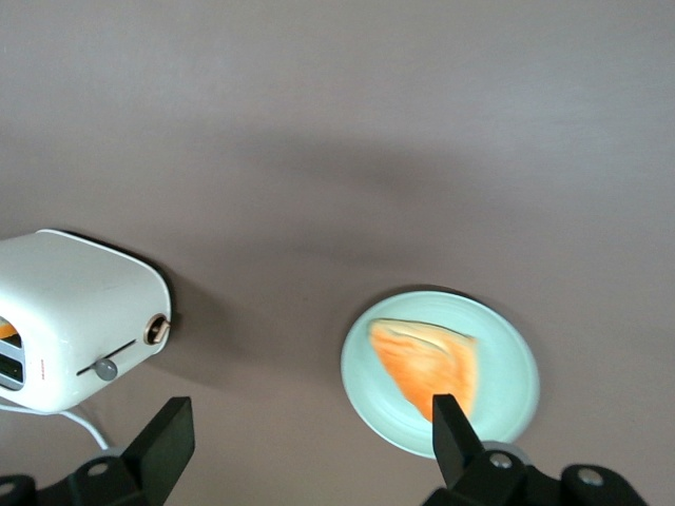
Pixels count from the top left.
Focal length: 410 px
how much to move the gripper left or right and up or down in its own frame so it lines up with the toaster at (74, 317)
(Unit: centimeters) 25.4 cm to the left; 4.0 cm down
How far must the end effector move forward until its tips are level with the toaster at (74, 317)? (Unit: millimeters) 235 mm
